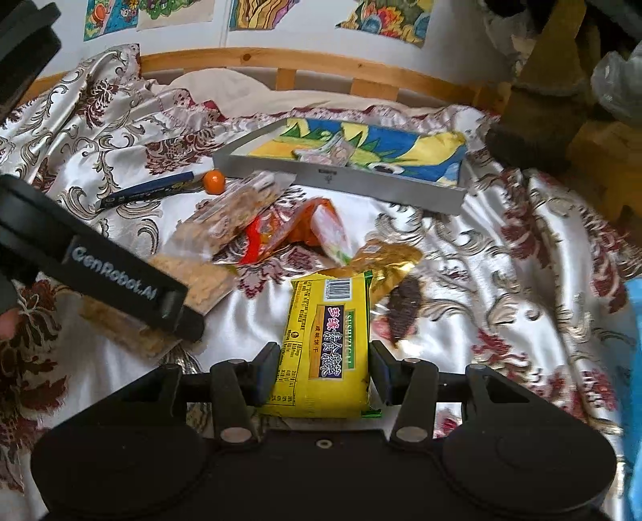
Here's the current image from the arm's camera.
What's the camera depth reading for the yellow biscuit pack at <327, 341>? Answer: From where the picture was taken, the yellow biscuit pack at <327, 341> is about 14.4 centimetres away.
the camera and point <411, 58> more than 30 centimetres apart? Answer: Yes.
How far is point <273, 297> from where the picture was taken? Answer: Looking through the camera, point <273, 297> is about 23.3 centimetres away.
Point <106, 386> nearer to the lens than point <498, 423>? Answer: No.
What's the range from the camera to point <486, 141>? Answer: From where the picture was taken, point <486, 141> is about 39.3 centimetres away.
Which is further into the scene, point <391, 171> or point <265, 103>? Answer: As for point <391, 171> and point <265, 103>, the farther away is point <265, 103>.
